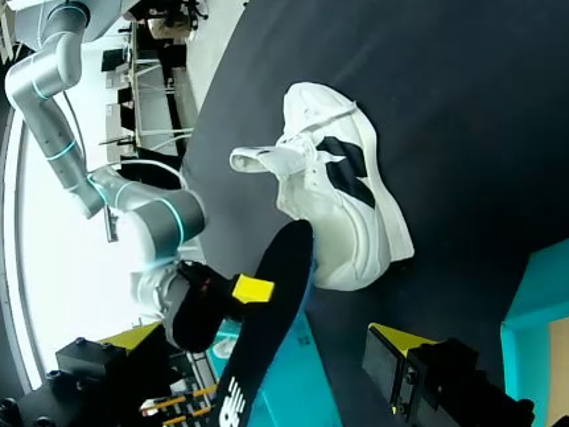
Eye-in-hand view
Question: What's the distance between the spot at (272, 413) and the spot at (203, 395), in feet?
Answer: Straight line: 8.2 feet.

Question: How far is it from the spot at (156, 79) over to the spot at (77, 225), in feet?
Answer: Roughly 8.7 feet.

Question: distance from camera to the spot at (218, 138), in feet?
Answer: The depth is 2.5 feet.

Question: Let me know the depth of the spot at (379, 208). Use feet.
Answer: That's 1.0 feet.

